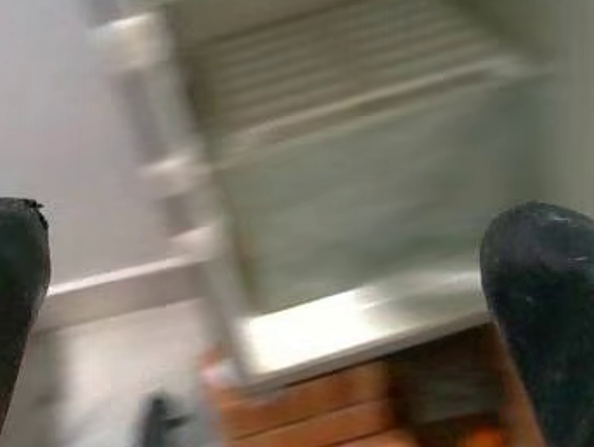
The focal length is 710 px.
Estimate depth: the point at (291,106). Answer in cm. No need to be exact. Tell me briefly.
Around 75 centimetres.

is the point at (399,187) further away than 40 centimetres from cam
Yes.

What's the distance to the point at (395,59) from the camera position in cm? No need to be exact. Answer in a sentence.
The depth is 79 centimetres.

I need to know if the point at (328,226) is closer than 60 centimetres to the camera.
No.

